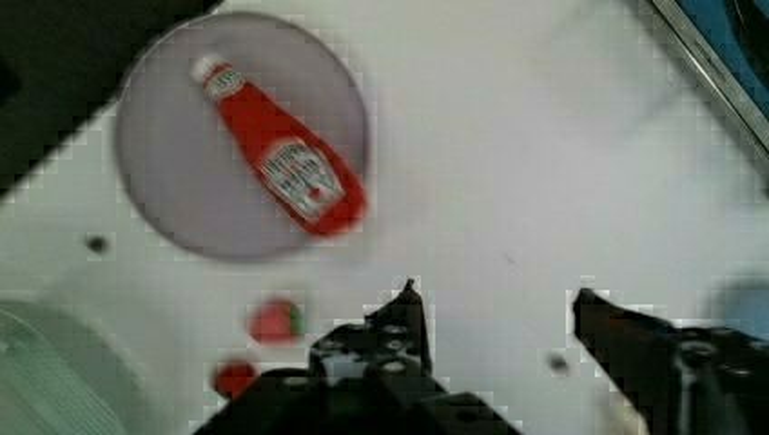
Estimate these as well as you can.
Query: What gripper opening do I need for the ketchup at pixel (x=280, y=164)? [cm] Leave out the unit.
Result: 6.1
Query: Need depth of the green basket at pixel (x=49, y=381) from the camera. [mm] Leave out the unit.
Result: 549
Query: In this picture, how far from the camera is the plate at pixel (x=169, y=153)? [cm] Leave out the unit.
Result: 53.4
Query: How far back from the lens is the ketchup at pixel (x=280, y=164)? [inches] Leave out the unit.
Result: 20.4
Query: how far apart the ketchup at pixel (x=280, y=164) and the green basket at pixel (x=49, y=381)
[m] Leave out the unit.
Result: 0.315
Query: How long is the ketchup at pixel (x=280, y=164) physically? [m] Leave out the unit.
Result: 0.213
